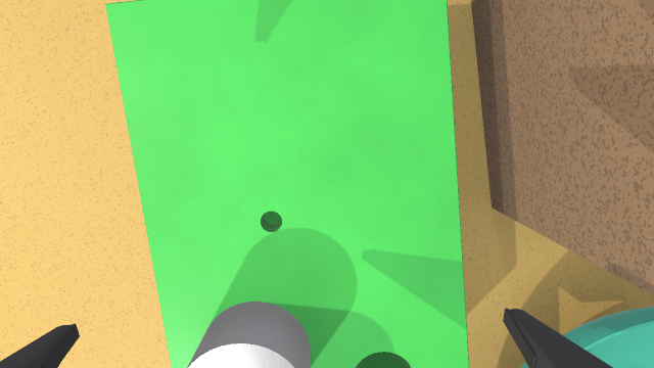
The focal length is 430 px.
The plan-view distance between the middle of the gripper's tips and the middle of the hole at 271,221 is 15 mm.
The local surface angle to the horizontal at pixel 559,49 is 90°.
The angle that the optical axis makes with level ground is 81°.
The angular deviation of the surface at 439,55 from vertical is 90°.
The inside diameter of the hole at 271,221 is 9 mm.
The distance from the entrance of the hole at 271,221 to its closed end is 12 mm.
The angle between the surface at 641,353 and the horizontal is 25°.
